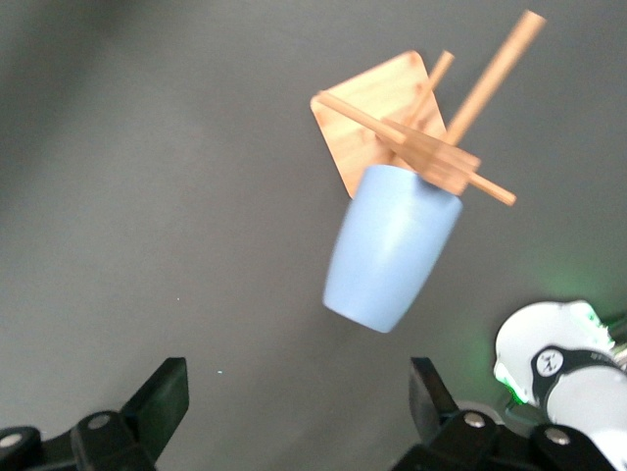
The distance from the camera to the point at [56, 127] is 22.3 inches.
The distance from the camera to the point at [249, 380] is 27.5 inches.
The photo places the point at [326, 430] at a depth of 28.6 inches.
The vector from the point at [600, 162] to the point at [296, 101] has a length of 17.4 inches.
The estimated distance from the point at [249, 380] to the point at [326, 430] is 7.2 inches.
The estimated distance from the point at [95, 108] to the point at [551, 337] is 29.5 inches.
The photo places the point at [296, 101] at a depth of 21.1 inches.
